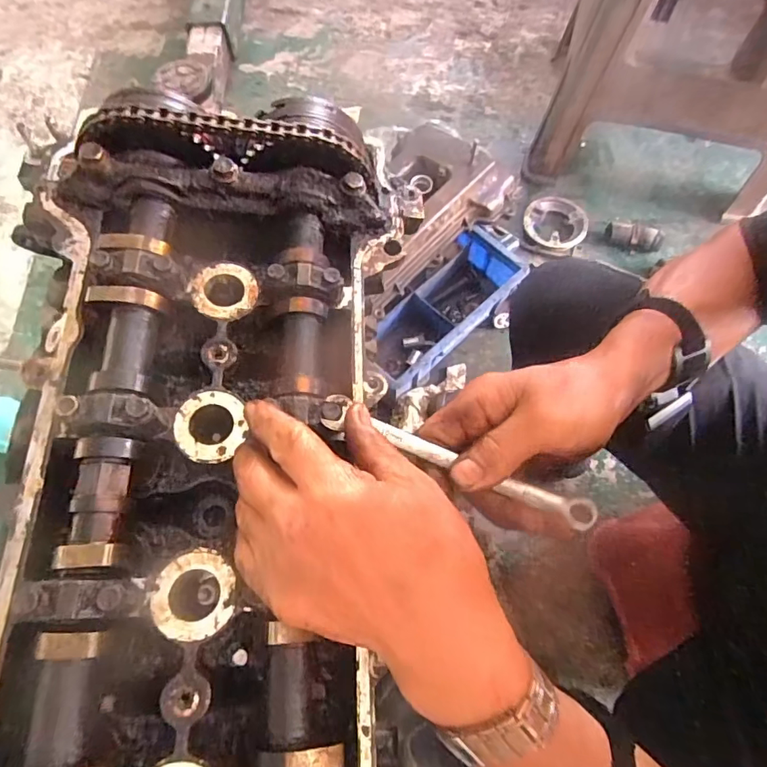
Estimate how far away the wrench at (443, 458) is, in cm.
26.7
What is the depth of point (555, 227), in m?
0.960
